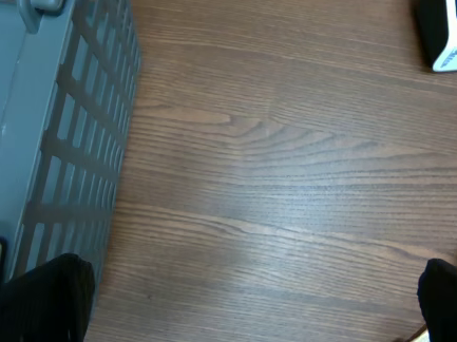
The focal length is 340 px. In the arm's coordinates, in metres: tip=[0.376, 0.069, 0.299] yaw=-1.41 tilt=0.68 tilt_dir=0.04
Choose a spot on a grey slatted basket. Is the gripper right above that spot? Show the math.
Grey slatted basket: pixel (26, 67)
Where the gripper would land: (224, 238)
Offset right in the picture ≈ -0.099 m
Offset up in the picture ≈ 0.084 m
Picture right, in the arm's axes = (cos(yaw), sin(yaw)) = (cos(-1.41), sin(-1.41)) = (0.160, -0.987)
Picture up, in the arm's axes = (-sin(yaw), cos(yaw)) = (0.987, 0.160)
Move = offset right * picture right + offset up * picture up = -0.099 * (0.160, -0.987) + 0.084 * (0.987, 0.160) = (0.067, 0.111) m
Target = tip + move = (0.376, 0.069) + (0.067, 0.111) = (0.443, 0.180) m
Length of the move = sqrt(0.067^2 + 0.111^2) = 0.130 m
Lined up (within 0.02 m)? 0.130 >= 0.02, so no
